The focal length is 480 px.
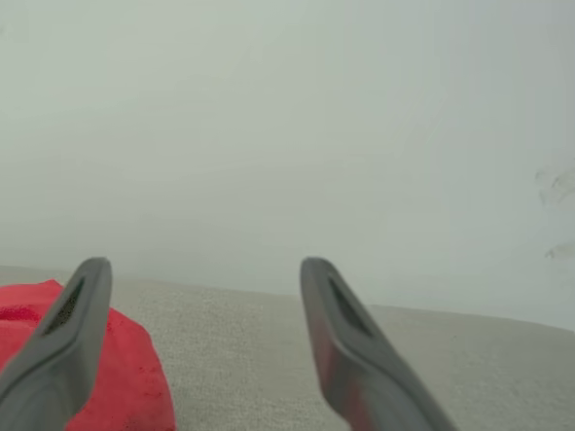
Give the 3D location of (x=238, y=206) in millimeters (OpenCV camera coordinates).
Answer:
(-66, -12, 638)

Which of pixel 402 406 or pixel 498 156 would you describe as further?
pixel 498 156

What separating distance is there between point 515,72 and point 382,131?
0.155 meters

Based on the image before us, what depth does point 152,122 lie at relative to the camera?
1.977ft

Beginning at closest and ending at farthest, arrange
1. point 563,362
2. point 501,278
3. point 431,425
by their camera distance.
point 431,425 → point 563,362 → point 501,278

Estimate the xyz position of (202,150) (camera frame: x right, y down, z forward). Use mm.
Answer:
(-111, -86, 615)

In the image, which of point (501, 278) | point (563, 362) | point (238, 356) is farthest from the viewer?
point (501, 278)

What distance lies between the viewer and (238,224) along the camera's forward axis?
0.644m

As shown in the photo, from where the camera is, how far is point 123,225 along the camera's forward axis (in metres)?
0.641

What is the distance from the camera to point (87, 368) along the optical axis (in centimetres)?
8.1

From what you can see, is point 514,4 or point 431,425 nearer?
point 431,425

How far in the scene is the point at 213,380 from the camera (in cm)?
32.9

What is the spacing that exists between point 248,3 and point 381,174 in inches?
10.33

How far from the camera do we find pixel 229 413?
301mm

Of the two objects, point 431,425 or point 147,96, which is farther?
point 147,96

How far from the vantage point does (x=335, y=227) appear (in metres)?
0.649

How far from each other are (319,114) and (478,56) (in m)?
0.185

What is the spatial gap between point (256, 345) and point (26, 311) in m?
0.202

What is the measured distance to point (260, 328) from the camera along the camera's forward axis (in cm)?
41.1

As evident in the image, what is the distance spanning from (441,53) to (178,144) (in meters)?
0.327

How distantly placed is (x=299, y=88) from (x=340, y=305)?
532mm

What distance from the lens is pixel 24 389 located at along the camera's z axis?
0.067 meters

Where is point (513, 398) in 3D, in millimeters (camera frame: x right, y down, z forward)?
(165, 136, 374)
